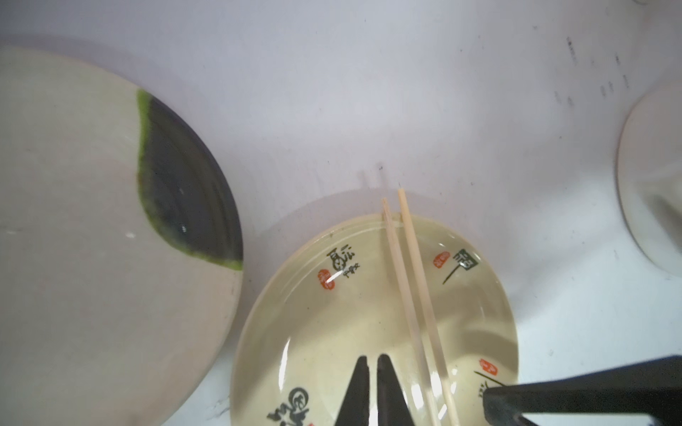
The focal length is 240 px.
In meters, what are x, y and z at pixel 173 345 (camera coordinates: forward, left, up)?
(0.108, 0.086, -0.049)

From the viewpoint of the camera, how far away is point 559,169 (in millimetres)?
179

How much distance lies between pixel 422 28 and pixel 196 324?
0.683 ft

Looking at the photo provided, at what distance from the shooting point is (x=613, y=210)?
0.192m

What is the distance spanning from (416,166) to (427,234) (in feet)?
0.142

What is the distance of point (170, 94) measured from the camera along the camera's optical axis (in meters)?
0.117

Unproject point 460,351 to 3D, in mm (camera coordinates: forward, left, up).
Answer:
(143, -59, -68)

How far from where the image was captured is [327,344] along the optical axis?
126 mm

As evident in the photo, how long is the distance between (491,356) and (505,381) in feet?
0.046

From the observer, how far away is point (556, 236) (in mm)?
175

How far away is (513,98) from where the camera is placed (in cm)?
17.2

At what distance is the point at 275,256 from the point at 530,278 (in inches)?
6.73

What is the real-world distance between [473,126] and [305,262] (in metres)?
0.139

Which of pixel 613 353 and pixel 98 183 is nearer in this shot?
pixel 98 183

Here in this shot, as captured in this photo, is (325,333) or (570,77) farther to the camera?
(570,77)

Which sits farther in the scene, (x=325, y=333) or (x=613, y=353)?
(x=613, y=353)

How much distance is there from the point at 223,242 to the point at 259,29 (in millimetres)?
113

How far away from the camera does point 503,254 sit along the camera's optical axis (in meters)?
0.165

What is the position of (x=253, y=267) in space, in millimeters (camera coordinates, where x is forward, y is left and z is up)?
(121, 55, -18)

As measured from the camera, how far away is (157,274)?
0.361ft

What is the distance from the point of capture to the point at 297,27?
138mm
